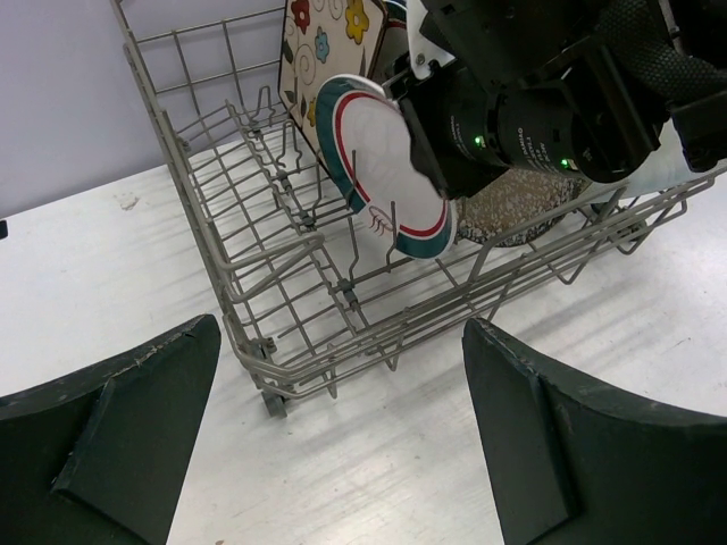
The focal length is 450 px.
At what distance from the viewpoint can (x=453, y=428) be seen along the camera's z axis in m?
0.43

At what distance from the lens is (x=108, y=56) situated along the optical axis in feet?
1.67

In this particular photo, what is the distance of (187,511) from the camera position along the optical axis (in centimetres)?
39.0

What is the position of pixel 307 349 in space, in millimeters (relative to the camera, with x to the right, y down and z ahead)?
(-50, 77, 473)

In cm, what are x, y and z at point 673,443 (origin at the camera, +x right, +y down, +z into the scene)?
(3.6, 1.9, 4.9)

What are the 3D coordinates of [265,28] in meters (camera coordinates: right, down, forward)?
(-0.117, -0.322, 0.575)

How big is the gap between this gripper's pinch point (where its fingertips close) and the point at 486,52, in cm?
12.6

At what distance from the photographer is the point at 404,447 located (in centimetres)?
42.0

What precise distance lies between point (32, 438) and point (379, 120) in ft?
1.30

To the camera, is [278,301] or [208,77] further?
[208,77]

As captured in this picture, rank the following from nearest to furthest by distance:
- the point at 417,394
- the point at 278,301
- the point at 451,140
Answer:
the point at 451,140
the point at 417,394
the point at 278,301

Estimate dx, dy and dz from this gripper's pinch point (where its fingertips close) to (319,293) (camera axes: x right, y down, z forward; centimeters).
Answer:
(-3.5, 0.2, 36.0)

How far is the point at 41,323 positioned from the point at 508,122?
0.52m

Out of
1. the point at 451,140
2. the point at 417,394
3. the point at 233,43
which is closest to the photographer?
the point at 451,140

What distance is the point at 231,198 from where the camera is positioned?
0.59 m

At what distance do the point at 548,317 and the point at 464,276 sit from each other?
0.10 m

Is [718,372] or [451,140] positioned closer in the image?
[451,140]

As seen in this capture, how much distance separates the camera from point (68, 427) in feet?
0.24

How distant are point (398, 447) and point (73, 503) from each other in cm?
37.6

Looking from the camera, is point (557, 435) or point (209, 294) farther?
point (209, 294)

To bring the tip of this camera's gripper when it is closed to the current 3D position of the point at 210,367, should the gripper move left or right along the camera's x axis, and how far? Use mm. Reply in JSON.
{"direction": "left", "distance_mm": 41}

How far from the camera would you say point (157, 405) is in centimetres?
10.5

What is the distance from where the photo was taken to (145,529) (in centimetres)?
10.0

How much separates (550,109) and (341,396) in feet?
1.09

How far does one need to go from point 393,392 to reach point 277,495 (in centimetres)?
14.4

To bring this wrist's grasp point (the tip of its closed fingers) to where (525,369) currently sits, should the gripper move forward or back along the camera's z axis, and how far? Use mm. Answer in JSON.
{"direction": "back", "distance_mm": 55}

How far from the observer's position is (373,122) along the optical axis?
0.43 meters
